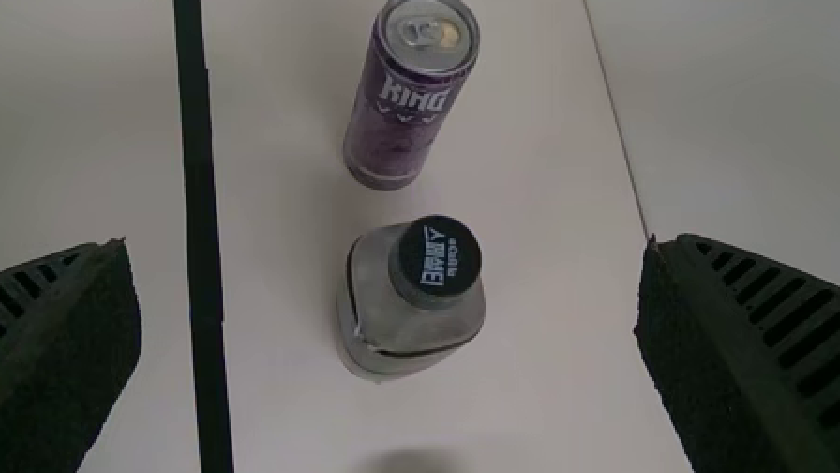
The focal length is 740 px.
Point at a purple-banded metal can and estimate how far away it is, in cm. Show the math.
Position in the image: (422, 57)
Endpoints: (362, 78), (453, 101)
Span in pixels = √((453 − 362)² + (101 − 78)²) = 94 px
Physical span ≈ 5.2 cm
Distance = focal length × physical span / span in pixels = 740 × 5.2 / 94 = 40.9 cm
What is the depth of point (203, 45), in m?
0.517
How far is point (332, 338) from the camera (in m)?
0.465
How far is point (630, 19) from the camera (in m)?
0.551
